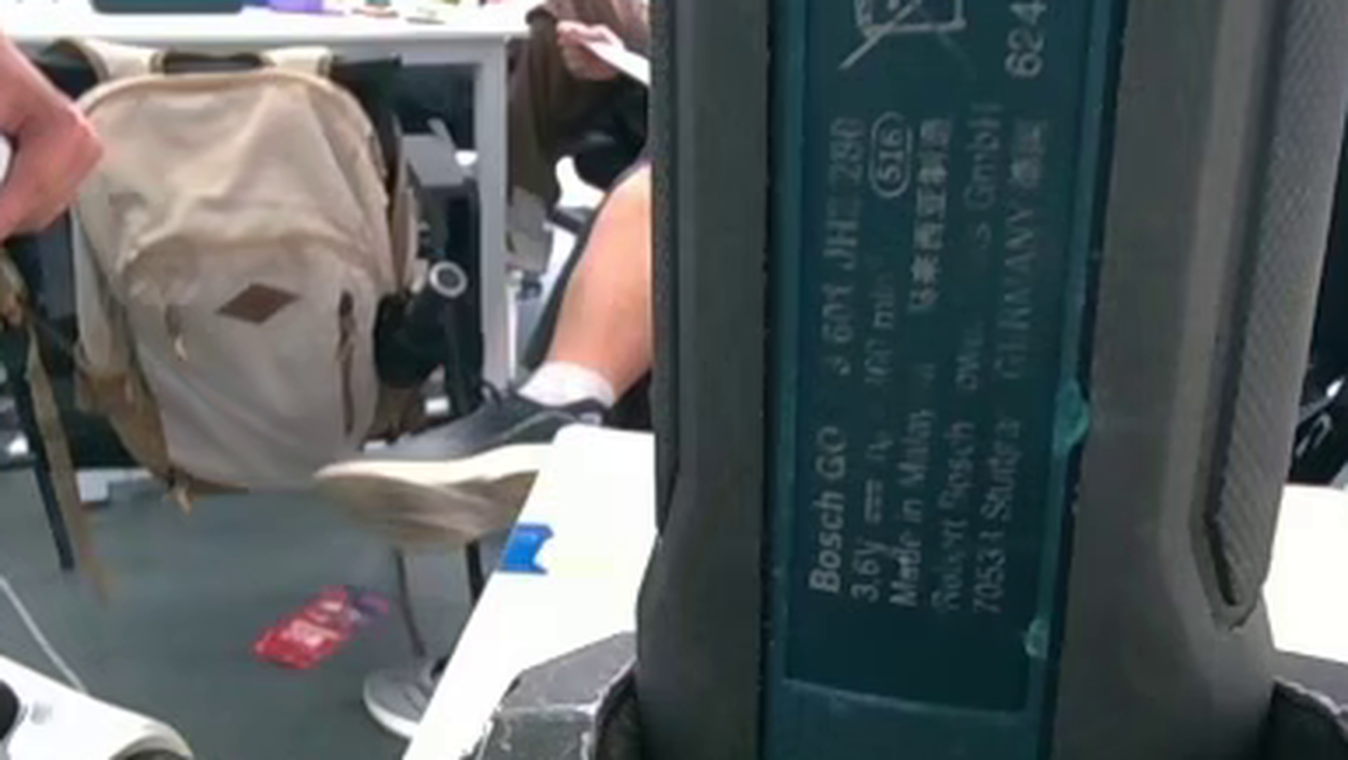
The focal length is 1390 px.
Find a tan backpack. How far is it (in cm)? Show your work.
Pixel: (246, 271)
Edges: (240, 72), (255, 489)
Span in pixels = √((255 − 240)² + (489 − 72)²) = 417 px
True span ≈ 38.8 cm
Depth = focal length × true span / span in pixels = 1390 × 38.8 / 417 = 129.3 cm
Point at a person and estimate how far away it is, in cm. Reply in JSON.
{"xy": [26, 117], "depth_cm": 70.4}
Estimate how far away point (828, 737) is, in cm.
7.2
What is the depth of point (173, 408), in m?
1.27
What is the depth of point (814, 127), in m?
0.06
